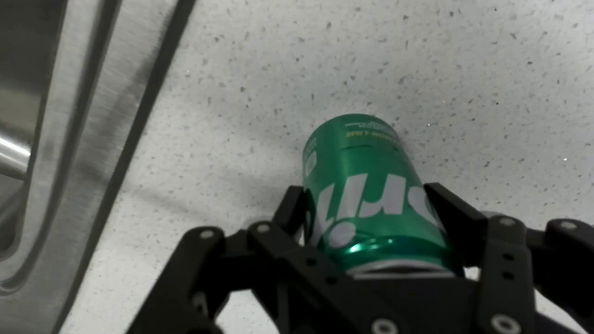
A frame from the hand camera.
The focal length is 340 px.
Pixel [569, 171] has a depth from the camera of twenty-one centimetres.
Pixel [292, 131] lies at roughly nineteen centimetres from the camera.
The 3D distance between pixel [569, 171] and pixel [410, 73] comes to thirteen centimetres.
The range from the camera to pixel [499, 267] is nine centimetres.
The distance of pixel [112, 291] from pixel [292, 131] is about twenty-one centimetres.
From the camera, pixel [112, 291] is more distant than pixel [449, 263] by fifteen centimetres.
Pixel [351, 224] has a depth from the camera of twelve centimetres.
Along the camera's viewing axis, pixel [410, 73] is seventeen centimetres out.
